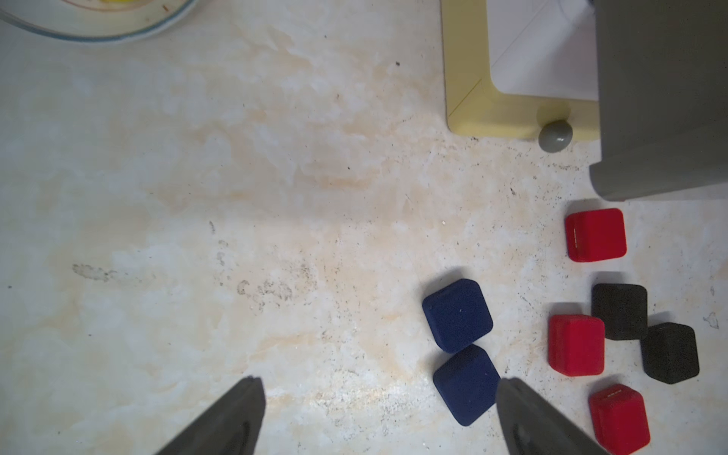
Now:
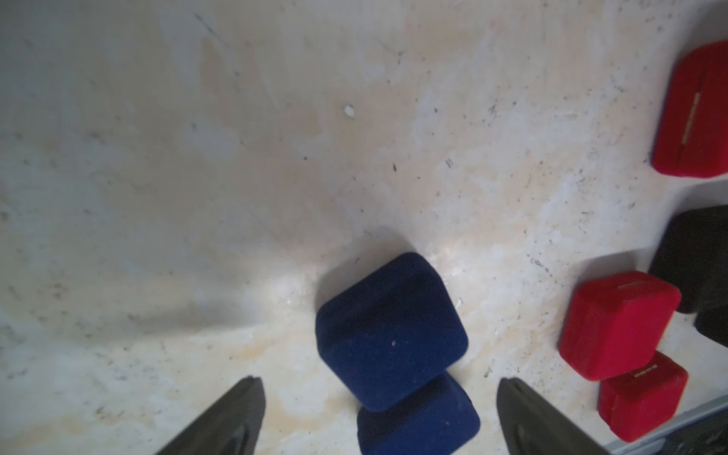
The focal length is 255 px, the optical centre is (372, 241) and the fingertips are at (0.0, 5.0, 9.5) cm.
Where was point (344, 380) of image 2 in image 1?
[435, 330]
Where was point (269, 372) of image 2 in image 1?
[395, 333]
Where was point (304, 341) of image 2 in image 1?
[413, 318]
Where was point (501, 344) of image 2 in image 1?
[512, 348]
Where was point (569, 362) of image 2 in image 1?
[556, 368]
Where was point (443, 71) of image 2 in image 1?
[474, 213]
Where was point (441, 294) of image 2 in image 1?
[479, 291]
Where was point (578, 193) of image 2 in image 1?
[537, 265]
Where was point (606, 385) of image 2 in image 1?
[591, 404]
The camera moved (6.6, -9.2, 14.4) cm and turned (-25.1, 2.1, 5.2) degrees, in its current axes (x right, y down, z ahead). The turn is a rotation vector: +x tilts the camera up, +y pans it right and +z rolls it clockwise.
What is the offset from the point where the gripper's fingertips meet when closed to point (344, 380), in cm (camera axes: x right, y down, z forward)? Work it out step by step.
In image 1: (435, 330)
Lens distortion: small
With the camera's turn undone = (435, 330) rotated by (25.1, -2.1, -5.2) degrees = (425, 209)
Parallax in y = 209 − 380 = -171 px
Pixels from centre = 209 − 241 = -32 px
Depth = (focal length × move down − pixels from centre × move ahead) / parallax = (255 × (-9.2) − (-32) × 14.4) / (-171) = (-2346 − (-460.8)) / (-171) = -1885.2 / (-171) = 11.0 cm
Right of the camera ≈ -1.2 cm
Down from the camera ≈ 5.6 cm
From the fingertips = (right, down, depth) − fingertips = (-1.2, 5.6, 11.0) − (0.0, 5.0, 9.5) = (-1.2, 0.6, 1.5) cm
Is that point where the fingertips would close? maybe
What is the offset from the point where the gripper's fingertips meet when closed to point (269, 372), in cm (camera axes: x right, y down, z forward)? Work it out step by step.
In image 1: (395, 333)
Lens distortion: small
With the camera's turn undone = (395, 333) rotated by (25.1, -2.1, -5.2) degrees = (387, 216)
Parallax in y = 216 − 372 = -156 px
Pixels from centre = 216 − 241 = -25 px
Depth = (focal length × move down − pixels from centre × move ahead) / parallax = (255 × (-9.2) − (-25) × 14.4) / (-156) = (-2346 − (-360)) / (-156) = -1986 / (-156) = 12.7 cm
Right of the camera ≈ -5.2 cm
Down from the camera ≈ 6.2 cm
From the fingertips = (right, down, depth) − fingertips = (-5.2, 6.2, 12.7) − (0.0, 5.0, 9.5) = (-5.2, 1.2, 3.2) cm
Is that point where the fingertips would close? no
